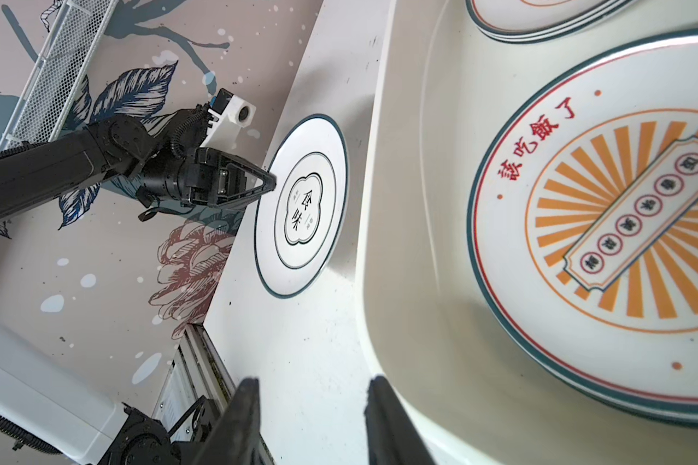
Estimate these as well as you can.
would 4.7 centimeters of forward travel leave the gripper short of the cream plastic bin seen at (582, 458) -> No
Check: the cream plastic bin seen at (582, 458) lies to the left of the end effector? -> No
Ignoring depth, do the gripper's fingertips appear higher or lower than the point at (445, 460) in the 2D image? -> Higher
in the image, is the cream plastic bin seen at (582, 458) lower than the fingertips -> Yes
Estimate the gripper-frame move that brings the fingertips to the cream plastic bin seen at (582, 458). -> 11.3 centimeters right / 7.7 centimeters down / 2.6 centimeters forward
